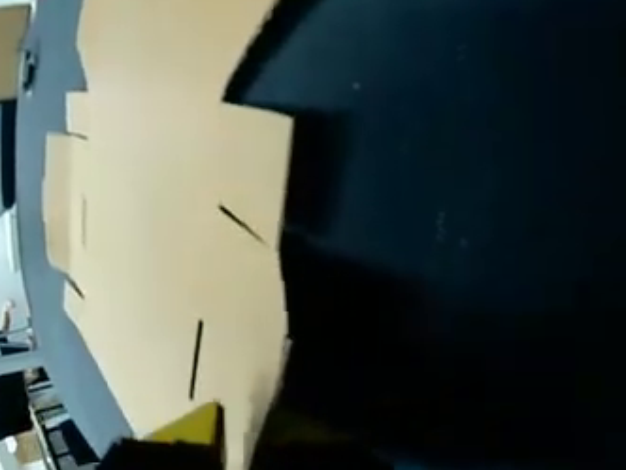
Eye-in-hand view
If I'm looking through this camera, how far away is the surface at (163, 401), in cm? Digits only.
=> 19.5
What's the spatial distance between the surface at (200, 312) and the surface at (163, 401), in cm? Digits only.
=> 7.9
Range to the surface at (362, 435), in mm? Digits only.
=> 108
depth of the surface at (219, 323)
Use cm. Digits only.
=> 14.7
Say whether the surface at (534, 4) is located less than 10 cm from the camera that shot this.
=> Yes.
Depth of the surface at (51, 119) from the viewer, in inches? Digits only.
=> 14.3
